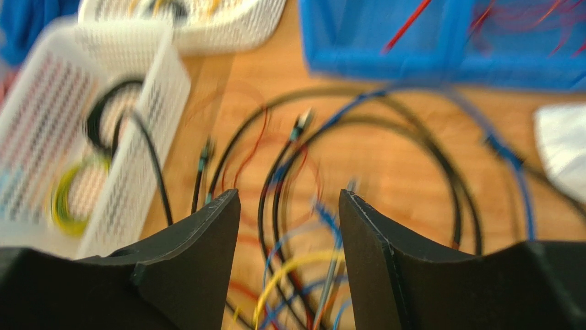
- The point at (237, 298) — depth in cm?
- ~33.6 cm
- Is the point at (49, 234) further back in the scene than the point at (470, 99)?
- yes
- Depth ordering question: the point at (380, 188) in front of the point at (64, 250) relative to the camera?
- yes
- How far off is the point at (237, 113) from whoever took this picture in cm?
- ~42.1 cm
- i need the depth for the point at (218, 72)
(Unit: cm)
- ~45.8 cm
